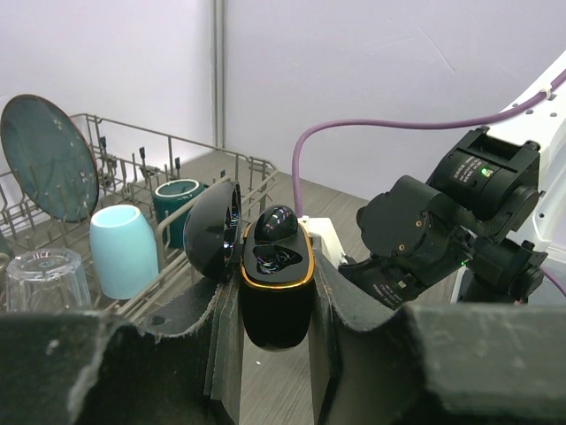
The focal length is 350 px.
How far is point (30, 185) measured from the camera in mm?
586

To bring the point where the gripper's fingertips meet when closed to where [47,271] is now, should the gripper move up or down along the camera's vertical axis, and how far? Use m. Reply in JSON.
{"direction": "down", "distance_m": 0.039}

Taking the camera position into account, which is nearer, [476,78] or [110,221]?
[110,221]

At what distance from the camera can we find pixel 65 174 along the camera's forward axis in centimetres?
54.1

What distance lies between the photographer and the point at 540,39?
0.584 m

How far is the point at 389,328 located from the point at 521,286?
1.606 ft

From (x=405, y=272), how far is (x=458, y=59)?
0.540 metres

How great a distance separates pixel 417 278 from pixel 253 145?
0.772 m

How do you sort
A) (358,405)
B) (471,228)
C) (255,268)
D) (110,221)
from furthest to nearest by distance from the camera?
(110,221)
(471,228)
(255,268)
(358,405)

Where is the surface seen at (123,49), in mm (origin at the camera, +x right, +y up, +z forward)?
(-338, 348, 724)

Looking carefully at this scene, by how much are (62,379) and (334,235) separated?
1.108 ft

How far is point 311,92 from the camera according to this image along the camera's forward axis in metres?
0.846

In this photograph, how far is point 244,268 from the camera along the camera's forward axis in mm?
110

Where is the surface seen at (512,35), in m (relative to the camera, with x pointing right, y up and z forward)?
(0.400, 0.313, 0.602)

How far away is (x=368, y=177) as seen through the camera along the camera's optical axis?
33.57 inches

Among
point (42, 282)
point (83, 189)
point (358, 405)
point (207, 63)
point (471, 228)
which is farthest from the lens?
point (207, 63)

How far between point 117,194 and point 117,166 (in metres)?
0.071

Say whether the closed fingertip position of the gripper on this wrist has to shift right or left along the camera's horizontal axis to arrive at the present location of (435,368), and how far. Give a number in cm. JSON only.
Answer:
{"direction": "right", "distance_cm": 1.8}

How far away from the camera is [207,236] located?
0.313 feet

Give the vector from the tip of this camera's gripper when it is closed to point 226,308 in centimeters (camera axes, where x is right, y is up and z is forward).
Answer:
(-1.1, -0.6, -6.1)

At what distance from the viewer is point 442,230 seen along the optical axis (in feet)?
0.872

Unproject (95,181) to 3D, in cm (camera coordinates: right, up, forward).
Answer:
(-28.3, 4.9, 51.7)

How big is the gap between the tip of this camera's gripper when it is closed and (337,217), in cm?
61.5

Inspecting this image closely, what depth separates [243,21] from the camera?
87.0 cm

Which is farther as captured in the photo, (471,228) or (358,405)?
(471,228)

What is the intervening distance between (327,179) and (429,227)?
67.2 centimetres

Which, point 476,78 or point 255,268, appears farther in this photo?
point 476,78
